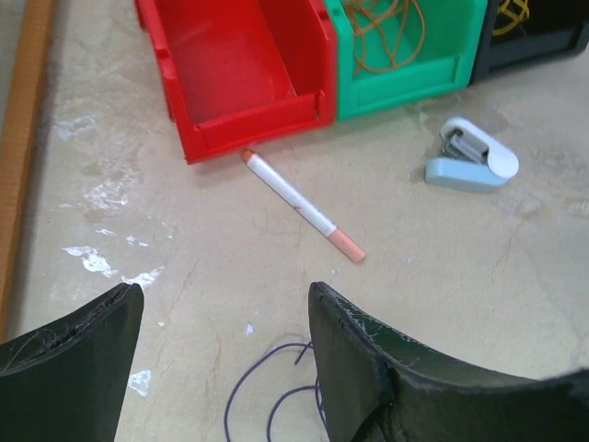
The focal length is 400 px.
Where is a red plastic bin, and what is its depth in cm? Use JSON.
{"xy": [245, 51], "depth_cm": 34.4}
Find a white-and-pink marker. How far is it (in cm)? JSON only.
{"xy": [261, 168], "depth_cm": 31.2}
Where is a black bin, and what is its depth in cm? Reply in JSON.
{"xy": [551, 36], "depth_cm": 33.2}
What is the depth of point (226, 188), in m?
0.316
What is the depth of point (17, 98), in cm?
29.1
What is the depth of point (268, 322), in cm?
29.5
